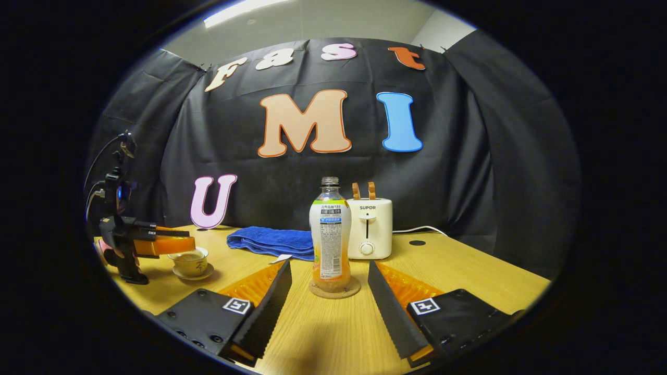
Can you tell how far pixel [247, 184] is from the camera? Use inches. No need to be exact. Use a full sentence.
The distance between the lens and pixel [247, 184] is 27 inches.

From this vantage point, how far off is pixel [379, 295]? Use inches. No need to be exact. Use a full sentence.
Along the camera's viewing axis, pixel [379, 295] is 4 inches out.

Quick one: pixel [311, 293] or pixel [255, 86], which is farther out from the camera? Use a full sentence.
Between pixel [255, 86] and pixel [311, 293], the one lying at greater depth is pixel [255, 86].

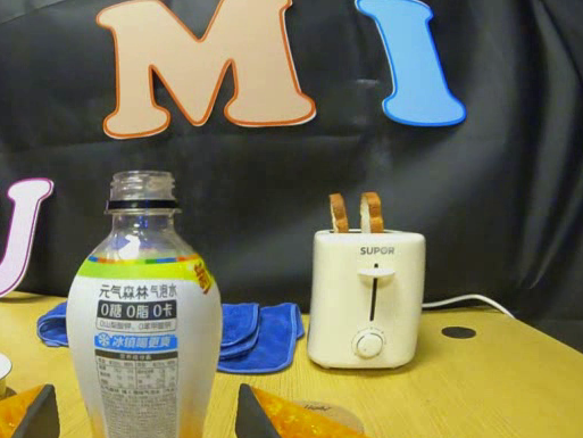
Can you tell how far pixel [181, 295] is from the camera? Use inches. No need to be exact. Use a full sentence.
The distance between the lens and pixel [181, 295] is 5 inches.

From this vantage point, how far off is pixel [165, 323]? Use inches. No need to be exact. Use a full sentence.
Along the camera's viewing axis, pixel [165, 323] is 4 inches out.

Quick one: pixel [435, 357] or pixel [334, 99], which is farther out from the camera? Use a full sentence.
Between pixel [334, 99] and pixel [435, 357], the one lying at greater depth is pixel [334, 99].

